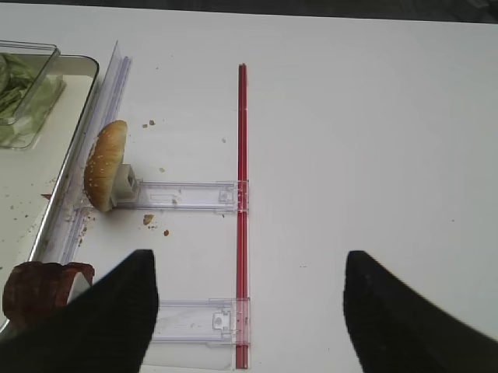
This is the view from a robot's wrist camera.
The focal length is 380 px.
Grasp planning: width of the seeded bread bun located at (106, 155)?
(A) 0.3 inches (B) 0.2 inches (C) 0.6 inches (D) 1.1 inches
(D)
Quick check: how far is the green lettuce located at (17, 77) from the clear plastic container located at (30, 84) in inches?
0.8 inches
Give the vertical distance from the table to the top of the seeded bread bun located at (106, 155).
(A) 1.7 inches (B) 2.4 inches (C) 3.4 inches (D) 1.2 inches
(C)
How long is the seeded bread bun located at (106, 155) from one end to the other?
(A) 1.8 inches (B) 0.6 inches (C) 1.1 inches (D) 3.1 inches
(D)
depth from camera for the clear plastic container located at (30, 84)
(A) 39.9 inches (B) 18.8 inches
(B)
